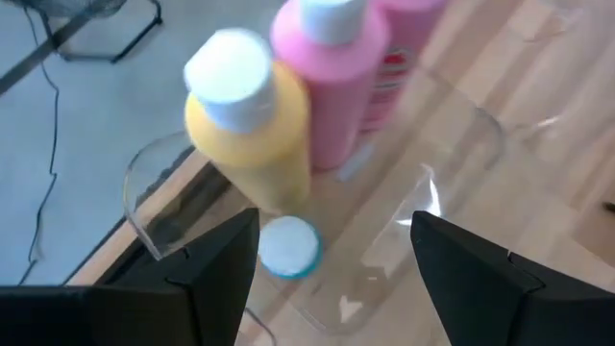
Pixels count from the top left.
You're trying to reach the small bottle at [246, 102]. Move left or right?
left

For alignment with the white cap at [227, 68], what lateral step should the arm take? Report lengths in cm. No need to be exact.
left by 4

